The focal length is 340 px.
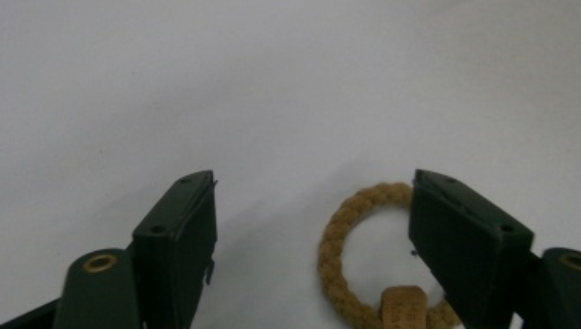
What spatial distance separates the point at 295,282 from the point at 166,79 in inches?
4.17

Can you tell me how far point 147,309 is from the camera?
6.6cm

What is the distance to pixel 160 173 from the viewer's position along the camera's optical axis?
0.434 feet

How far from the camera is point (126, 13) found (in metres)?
0.172

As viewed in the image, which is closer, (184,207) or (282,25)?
(184,207)

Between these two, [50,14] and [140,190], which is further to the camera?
[50,14]

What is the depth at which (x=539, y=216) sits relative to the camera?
0.140m

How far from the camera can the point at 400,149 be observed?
0.149 m

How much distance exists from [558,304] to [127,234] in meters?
0.121

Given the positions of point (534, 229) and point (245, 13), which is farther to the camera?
point (245, 13)

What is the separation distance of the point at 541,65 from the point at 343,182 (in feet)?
0.434

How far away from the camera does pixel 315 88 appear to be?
0.161 metres

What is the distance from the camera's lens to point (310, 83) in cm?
16.2

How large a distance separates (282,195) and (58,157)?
0.090 meters

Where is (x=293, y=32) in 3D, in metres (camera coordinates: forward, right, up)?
(0.177, 0.001, 0.068)

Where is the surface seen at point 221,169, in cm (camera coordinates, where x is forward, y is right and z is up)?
(13.6, -2.8, -0.2)

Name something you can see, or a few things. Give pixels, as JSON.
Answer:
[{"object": "ring", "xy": [353, 245]}]

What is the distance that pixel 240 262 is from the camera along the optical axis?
12.0cm
